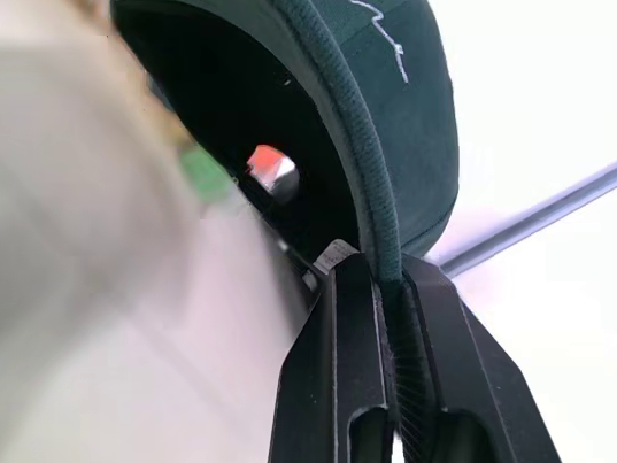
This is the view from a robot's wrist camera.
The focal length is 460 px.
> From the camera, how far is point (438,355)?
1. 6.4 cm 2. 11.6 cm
1
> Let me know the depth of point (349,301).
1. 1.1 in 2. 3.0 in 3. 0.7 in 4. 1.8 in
2
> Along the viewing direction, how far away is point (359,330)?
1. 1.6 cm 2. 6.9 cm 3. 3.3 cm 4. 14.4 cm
2
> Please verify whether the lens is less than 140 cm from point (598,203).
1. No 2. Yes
2
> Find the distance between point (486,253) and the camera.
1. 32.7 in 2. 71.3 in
1
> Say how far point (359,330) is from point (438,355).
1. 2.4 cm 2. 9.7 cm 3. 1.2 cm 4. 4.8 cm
3
